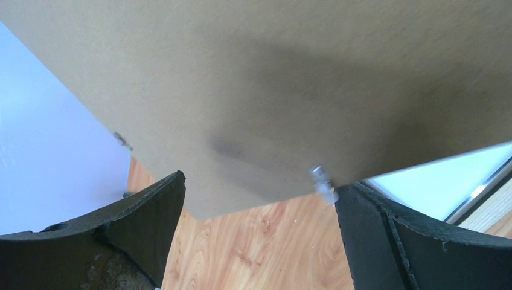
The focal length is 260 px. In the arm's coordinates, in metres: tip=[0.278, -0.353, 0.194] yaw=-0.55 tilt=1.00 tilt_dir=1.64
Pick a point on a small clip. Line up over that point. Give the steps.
Small clip: pixel (323, 181)
Where the gripper would land: (274, 173)
Error right in the image ~ 0.031 m
Error up in the image ~ 0.000 m
Image right, in the arm's axes = (cos(yaw), sin(yaw)) = (cos(-0.55), sin(-0.55)) = (0.853, -0.523)
Image up, in the arm's axes = (-sin(yaw), cos(yaw)) = (0.523, 0.853)
Move = error right * image right + error up * image up = 0.031 * (0.853, -0.523) + 0.000 * (0.523, 0.853) = (0.026, -0.016) m
New position = tip + move = (0.278, -0.353) + (0.026, -0.016) = (0.304, -0.369) m
Distance to move = sqrt(0.026**2 + (-0.016)**2) = 0.031 m
Lined up to begin with (within 0.02 m)? 0.031 >= 0.02, so no
